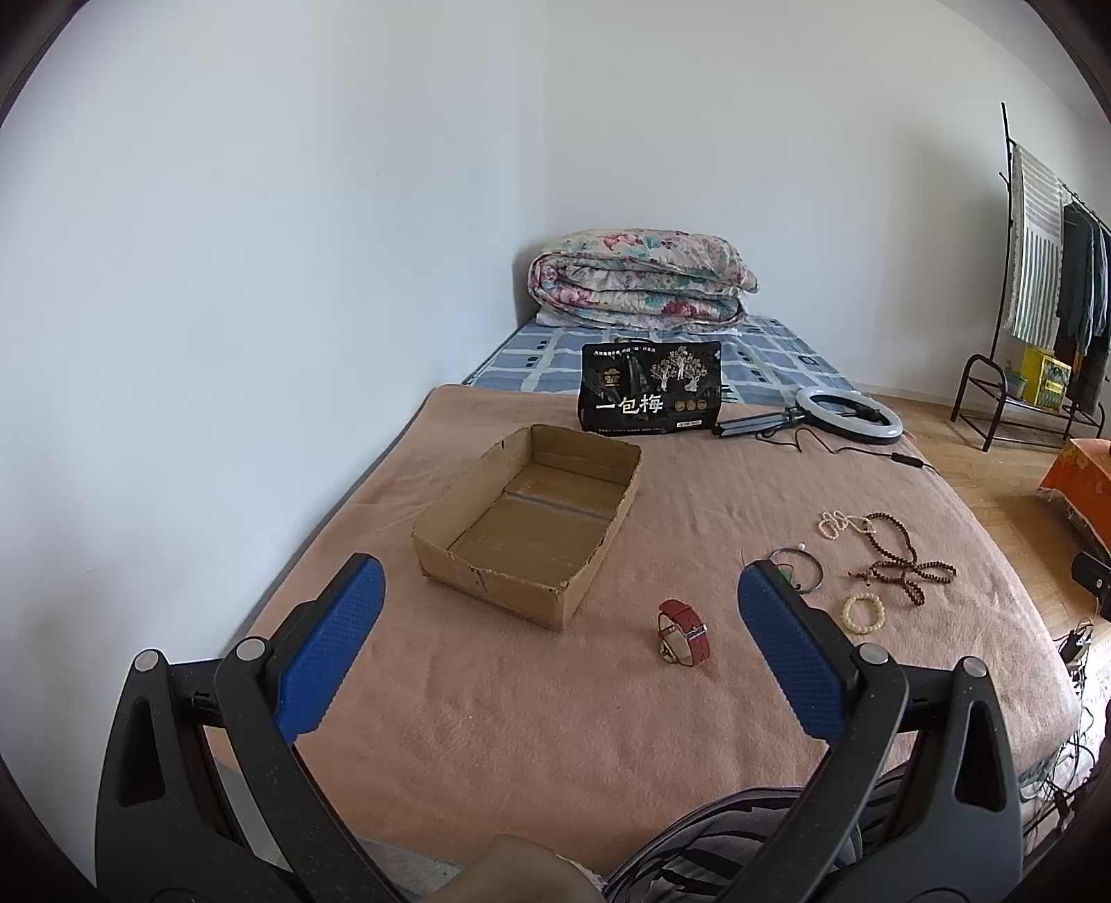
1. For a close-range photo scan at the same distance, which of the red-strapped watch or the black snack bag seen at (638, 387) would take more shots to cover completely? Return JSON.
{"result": "the black snack bag"}
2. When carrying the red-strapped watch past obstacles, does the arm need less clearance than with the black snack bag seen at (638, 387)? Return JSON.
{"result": "yes"}
